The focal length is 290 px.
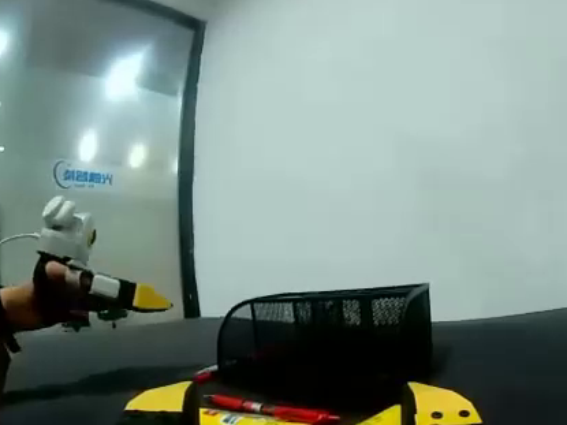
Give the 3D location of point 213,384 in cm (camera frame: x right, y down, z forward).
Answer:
(-8.6, 19.9, 28.9)

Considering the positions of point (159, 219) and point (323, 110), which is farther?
point (159, 219)

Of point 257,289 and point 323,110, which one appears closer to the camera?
point 323,110

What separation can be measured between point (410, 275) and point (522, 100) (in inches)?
17.89

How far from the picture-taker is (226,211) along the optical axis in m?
0.980

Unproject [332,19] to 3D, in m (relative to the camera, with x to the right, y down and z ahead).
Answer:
(0.140, -0.625, 0.766)

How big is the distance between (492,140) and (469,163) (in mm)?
73

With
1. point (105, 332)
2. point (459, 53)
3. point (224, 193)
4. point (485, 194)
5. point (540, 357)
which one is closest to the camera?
point (540, 357)

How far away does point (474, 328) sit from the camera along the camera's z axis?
1.227 ft

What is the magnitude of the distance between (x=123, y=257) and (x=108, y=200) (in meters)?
0.216

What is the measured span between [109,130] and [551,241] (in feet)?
4.469

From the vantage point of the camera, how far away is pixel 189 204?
113.2cm

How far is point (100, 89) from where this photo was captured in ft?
3.081

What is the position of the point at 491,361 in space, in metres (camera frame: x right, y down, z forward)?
(0.229, 0.157, 0.225)

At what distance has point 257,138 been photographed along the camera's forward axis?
914mm

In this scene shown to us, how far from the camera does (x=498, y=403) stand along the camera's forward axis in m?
0.138

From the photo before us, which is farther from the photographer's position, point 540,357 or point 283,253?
point 283,253

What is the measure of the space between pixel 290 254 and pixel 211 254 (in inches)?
14.70

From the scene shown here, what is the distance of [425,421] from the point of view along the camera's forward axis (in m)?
0.066

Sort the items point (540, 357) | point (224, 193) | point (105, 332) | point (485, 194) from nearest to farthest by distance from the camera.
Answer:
point (540, 357) < point (485, 194) < point (105, 332) < point (224, 193)

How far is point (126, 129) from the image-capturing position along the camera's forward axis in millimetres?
1015

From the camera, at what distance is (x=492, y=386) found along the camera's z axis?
17.0 cm

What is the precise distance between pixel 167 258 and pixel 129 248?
164mm
